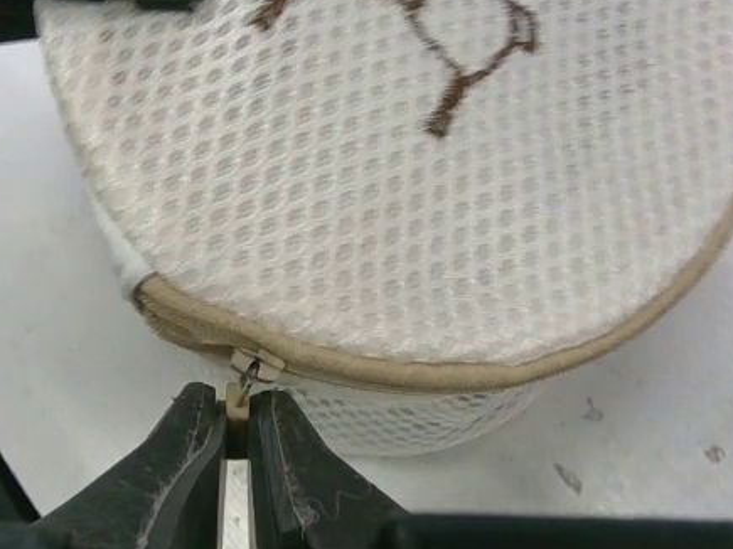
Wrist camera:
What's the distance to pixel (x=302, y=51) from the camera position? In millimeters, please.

133 mm

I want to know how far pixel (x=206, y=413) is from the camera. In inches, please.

4.8 in

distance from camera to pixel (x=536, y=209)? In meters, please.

0.133 m

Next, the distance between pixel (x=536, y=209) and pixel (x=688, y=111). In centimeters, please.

3.6 cm

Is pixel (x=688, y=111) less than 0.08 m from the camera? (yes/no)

no

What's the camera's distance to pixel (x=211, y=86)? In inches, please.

5.1 in

